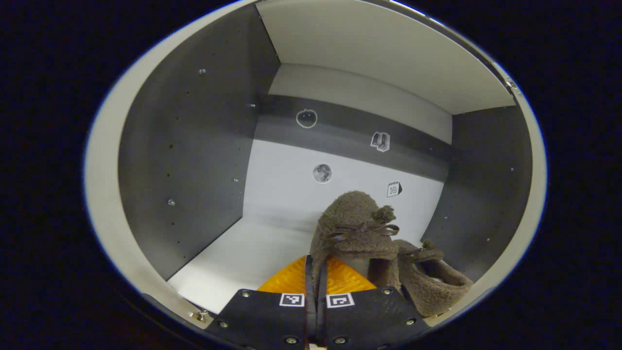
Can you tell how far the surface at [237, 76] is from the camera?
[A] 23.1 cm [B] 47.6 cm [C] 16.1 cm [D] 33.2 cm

C

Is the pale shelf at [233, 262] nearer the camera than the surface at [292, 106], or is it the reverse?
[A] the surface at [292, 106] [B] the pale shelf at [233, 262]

B

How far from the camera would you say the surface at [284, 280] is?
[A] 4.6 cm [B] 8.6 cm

B

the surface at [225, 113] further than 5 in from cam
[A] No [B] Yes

B

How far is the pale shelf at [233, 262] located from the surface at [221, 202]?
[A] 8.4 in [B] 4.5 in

B

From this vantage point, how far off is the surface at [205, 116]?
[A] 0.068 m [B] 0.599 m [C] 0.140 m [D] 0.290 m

C

